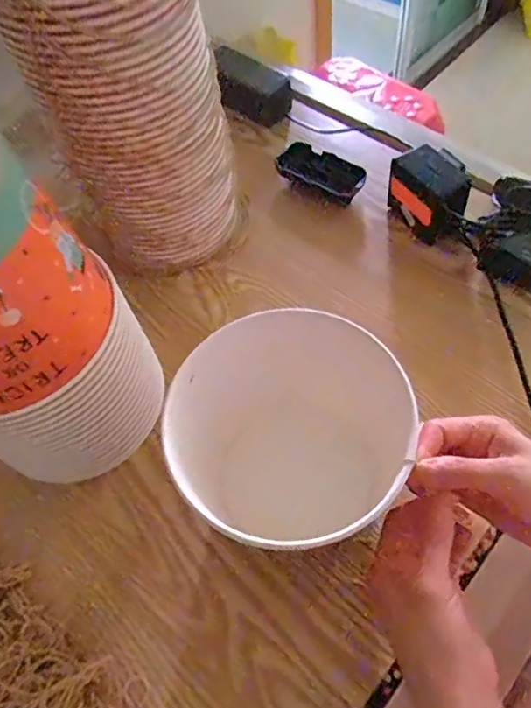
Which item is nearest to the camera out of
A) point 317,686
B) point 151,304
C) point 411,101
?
point 317,686

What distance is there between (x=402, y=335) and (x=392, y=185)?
0.564 ft

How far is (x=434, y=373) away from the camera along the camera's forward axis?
0.51 metres

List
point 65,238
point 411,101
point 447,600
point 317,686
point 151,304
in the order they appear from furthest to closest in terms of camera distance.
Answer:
point 411,101, point 151,304, point 317,686, point 65,238, point 447,600

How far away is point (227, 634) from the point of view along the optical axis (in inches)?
15.78

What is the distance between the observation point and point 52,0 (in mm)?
353

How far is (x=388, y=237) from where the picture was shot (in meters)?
0.59

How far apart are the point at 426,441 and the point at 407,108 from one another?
89.4 cm

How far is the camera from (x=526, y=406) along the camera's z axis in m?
0.47

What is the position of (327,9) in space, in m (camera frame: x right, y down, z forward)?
(0.170, -0.941, 1.407)

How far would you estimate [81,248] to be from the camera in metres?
0.36

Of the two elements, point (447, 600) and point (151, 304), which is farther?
point (151, 304)

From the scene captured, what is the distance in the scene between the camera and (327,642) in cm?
39.2

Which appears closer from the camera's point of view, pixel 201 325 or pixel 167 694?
pixel 167 694

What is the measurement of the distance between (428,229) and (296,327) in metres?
0.27

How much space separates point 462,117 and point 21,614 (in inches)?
56.19

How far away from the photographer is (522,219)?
0.54 m

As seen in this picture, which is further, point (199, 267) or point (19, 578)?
point (199, 267)

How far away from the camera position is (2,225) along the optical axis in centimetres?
29.0

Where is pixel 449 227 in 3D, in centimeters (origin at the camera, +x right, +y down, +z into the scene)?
(19.7, -13.6, 55.0)

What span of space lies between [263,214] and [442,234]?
0.21m

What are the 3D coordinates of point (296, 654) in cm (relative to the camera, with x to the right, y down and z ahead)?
(2.3, 22.4, 39.0)

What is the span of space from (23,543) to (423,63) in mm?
2557
